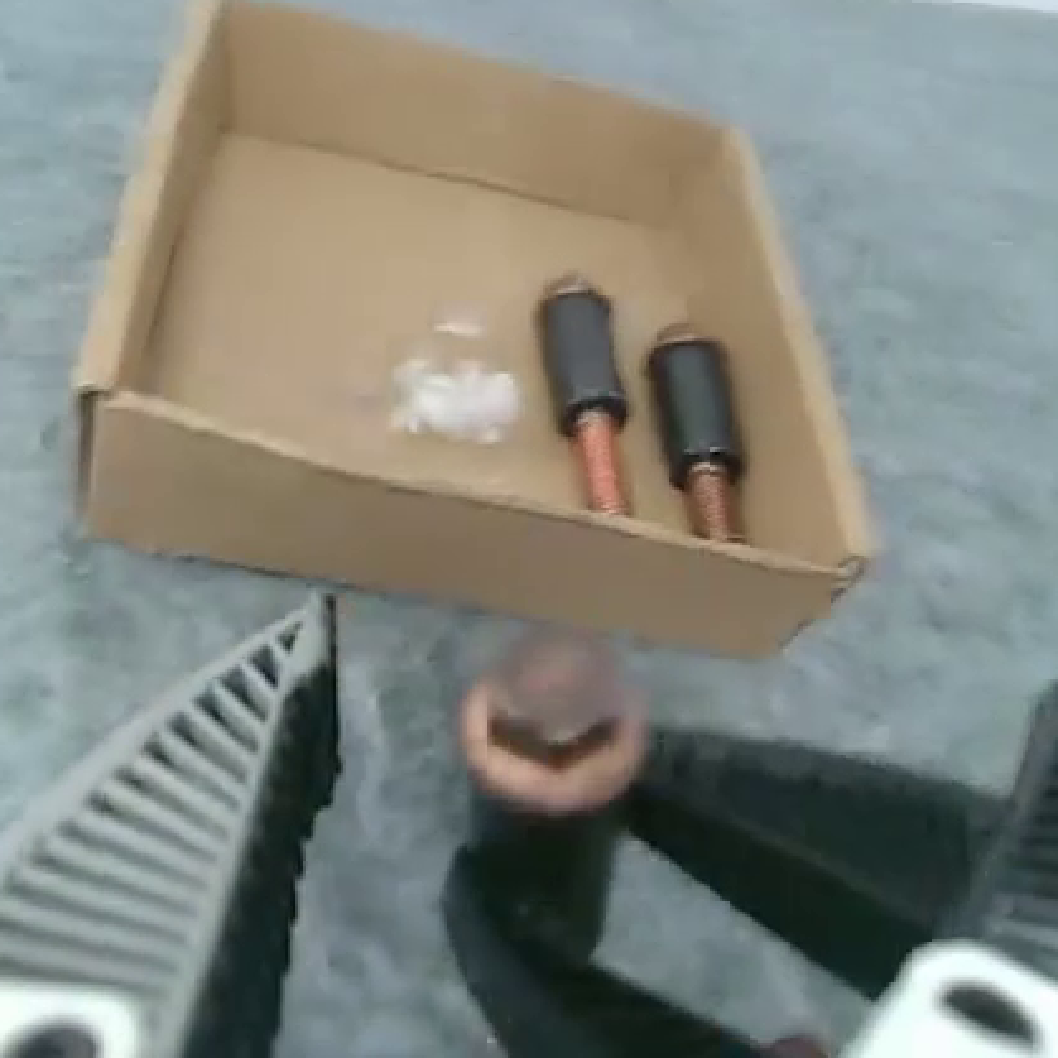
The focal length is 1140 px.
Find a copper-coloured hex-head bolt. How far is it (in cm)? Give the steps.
Position in the image: (576, 316)
Edges: (553, 402), (622, 390)
Span in pixels = sqrt((622 - 553)**2 + (402 - 390)**2) = 70 px
Real span ~ 1.7 cm
Depth = focal length * real span / span in pixels = 1140 * 1.7 / 70 = 27.7 cm
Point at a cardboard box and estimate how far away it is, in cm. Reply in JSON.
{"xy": [347, 180], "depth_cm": 33.6}
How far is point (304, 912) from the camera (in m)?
0.183
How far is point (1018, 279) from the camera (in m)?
0.389
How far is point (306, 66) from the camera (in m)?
0.328
